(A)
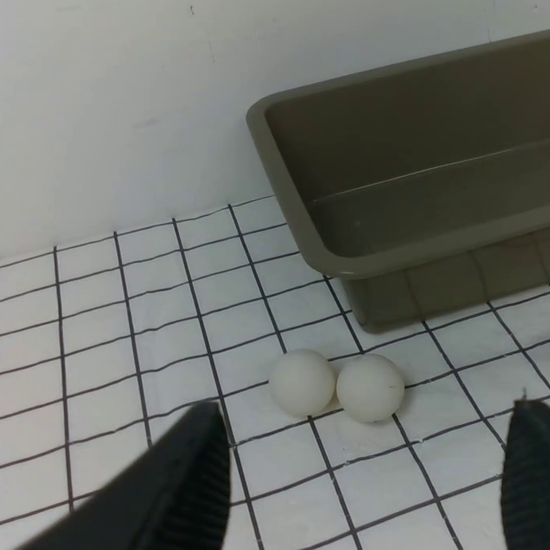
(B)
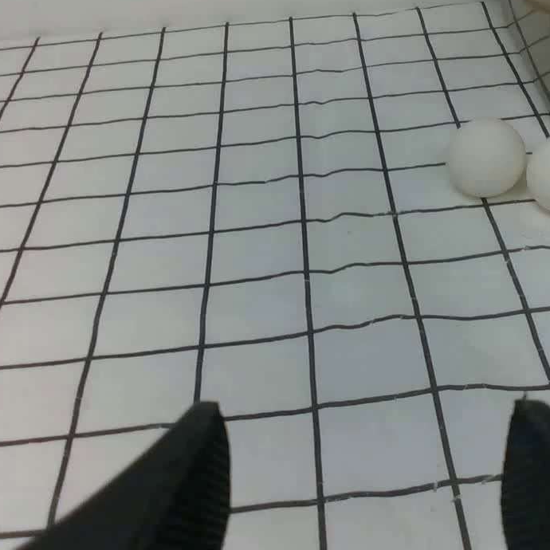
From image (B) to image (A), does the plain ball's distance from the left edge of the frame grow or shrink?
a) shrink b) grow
a
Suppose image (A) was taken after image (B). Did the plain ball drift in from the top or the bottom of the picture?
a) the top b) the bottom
a
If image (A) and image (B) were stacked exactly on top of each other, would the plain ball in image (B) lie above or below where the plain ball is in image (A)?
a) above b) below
a
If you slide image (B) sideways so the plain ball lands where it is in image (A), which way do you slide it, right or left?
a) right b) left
b
